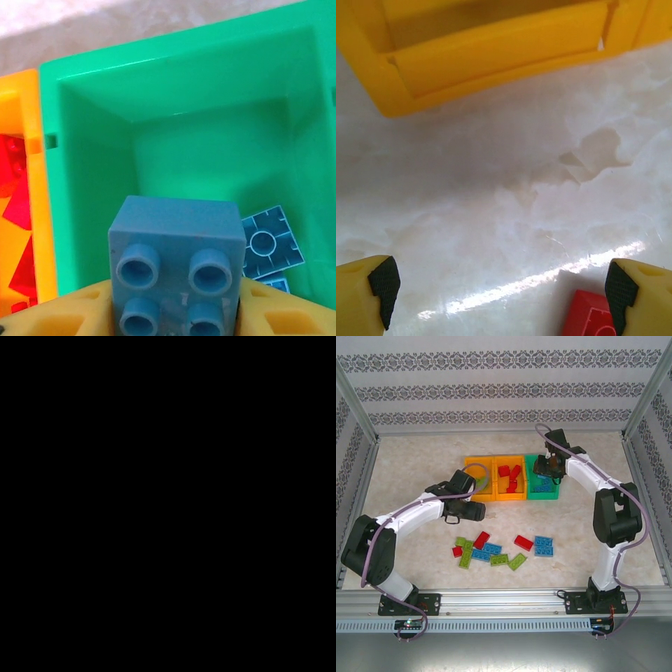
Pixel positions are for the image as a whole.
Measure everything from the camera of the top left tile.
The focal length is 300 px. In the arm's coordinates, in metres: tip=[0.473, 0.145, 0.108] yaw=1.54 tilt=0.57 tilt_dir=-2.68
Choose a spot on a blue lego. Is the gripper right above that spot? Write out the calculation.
Blue lego: at (176, 262)
Spot straight below the gripper: (174, 293)
Error right in the image ~ 0.009 m
Error up in the image ~ 0.015 m
Image right, in the arm's axes = (cos(yaw), sin(yaw)) = (cos(1.54), sin(1.54)) = (0.031, 1.000)
Image up, in the arm's axes = (-sin(yaw), cos(yaw)) = (-1.000, 0.031)
Move = error right * image right + error up * image up = 0.009 * (0.031, 1.000) + 0.015 * (-1.000, 0.031) = (-0.015, 0.009) m
Goal = tip + move = (0.473, 0.145) + (-0.015, 0.009) = (0.458, 0.154) m
Distance to move = sqrt((-0.015)**2 + 0.009**2) = 0.017 m
Lined up (within 0.02 m)? 0.017 < 0.02, so yes
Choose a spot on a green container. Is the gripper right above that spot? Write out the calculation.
Green container: at (195, 82)
Spot straight below the gripper: (174, 293)
Error right in the image ~ -0.002 m
Error up in the image ~ 0.085 m
Image right, in the arm's axes = (cos(yaw), sin(yaw)) = (cos(1.54), sin(1.54)) = (0.031, 1.000)
Image up, in the arm's axes = (-sin(yaw), cos(yaw)) = (-1.000, 0.031)
Move = error right * image right + error up * image up = -0.002 * (0.031, 1.000) + 0.085 * (-1.000, 0.031) = (-0.085, 0.001) m
Goal = tip + move = (0.473, 0.145) + (-0.085, 0.001) = (0.388, 0.146) m
Distance to move = sqrt((-0.085)**2 + 0.001**2) = 0.085 m
Lined up (within 0.02 m)? 0.085 >= 0.02, so no
